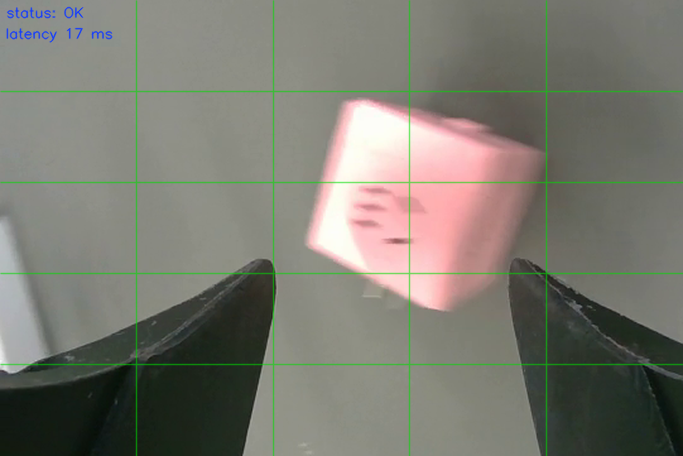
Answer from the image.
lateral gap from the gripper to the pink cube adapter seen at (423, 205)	right: 1.0 centimetres
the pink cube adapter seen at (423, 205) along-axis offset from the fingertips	2.6 centimetres
